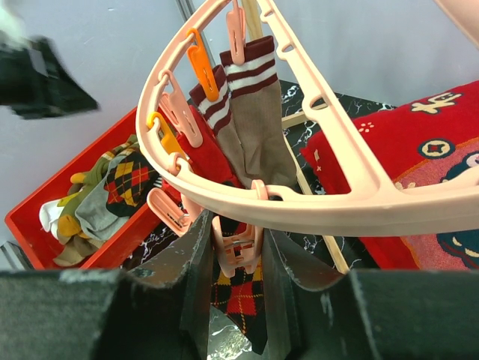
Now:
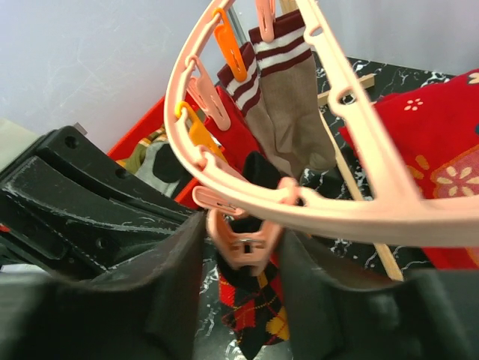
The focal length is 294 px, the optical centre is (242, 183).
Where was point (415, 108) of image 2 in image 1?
[367, 130]
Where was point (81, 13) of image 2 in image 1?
[49, 23]
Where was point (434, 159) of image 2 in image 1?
hidden
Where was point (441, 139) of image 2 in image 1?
[389, 157]
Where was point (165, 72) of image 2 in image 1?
[133, 88]
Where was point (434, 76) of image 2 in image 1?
[384, 108]
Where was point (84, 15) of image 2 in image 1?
[53, 25]
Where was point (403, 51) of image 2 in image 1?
[357, 83]
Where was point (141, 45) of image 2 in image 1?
[111, 60]
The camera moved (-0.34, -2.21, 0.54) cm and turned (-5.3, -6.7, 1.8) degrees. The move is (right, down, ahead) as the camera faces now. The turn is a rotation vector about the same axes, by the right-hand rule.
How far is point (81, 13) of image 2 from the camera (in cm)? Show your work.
Match in image 1: (49, 23)
Lens distortion: small
With the camera's turn undone = (49, 23) rotated by (5.3, 6.7, -1.8) degrees = (81, 4)
Disparity in y = 4 - 13 = -9 px, too small to triangulate
Estimated depth ≈ 59.7 cm
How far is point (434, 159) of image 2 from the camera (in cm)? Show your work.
Match in image 1: hidden, so can't triangulate
Estimated depth ≈ 36.4 cm
